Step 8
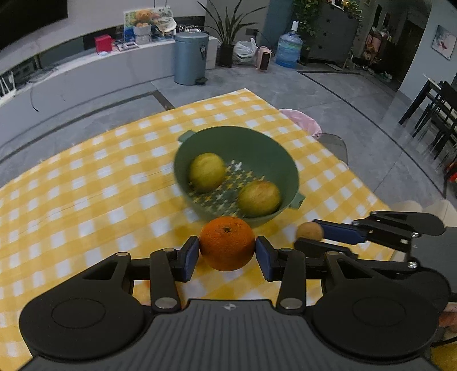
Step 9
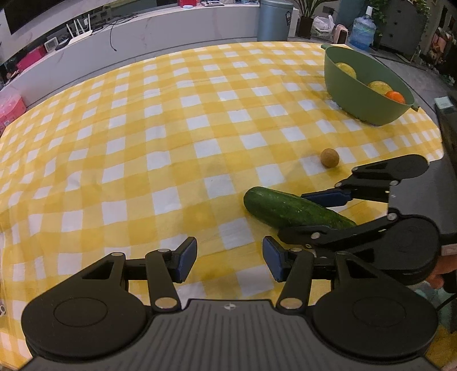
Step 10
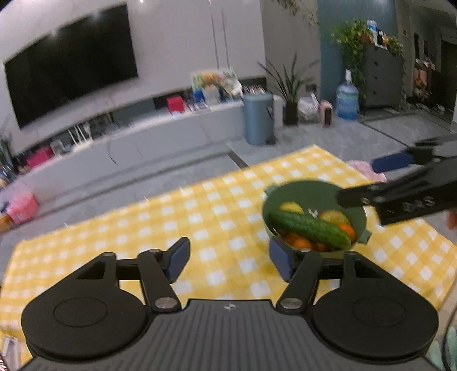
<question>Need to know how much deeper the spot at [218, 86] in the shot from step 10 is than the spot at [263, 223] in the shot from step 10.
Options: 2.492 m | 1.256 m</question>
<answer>1.256 m</answer>
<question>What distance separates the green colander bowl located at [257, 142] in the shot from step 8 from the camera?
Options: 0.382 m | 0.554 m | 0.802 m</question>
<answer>0.382 m</answer>
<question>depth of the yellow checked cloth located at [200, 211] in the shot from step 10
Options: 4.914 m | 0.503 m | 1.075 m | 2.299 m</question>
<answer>0.503 m</answer>
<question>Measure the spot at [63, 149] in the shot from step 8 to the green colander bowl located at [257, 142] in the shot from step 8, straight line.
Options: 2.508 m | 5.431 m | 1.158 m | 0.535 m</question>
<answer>1.158 m</answer>
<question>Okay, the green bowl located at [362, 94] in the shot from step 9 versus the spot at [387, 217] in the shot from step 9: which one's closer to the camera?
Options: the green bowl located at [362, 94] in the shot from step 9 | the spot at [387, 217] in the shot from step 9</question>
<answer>the spot at [387, 217] in the shot from step 9</answer>
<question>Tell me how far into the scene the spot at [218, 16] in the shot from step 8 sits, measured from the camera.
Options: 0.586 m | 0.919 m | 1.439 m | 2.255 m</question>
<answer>1.439 m</answer>
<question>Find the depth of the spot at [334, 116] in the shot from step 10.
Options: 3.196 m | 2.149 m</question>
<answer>2.149 m</answer>
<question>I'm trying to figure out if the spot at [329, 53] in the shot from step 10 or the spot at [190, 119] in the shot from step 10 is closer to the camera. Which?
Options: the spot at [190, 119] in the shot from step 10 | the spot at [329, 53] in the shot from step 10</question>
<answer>the spot at [190, 119] in the shot from step 10</answer>
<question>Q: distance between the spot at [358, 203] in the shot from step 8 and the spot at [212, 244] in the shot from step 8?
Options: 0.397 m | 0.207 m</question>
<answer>0.397 m</answer>
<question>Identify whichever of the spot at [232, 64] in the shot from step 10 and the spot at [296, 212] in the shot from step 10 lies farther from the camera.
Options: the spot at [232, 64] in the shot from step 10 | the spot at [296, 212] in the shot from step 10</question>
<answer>the spot at [232, 64] in the shot from step 10</answer>
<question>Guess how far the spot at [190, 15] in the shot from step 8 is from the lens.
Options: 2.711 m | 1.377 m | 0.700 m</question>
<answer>1.377 m</answer>
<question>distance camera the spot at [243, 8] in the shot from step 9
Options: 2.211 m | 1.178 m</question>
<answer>1.178 m</answer>
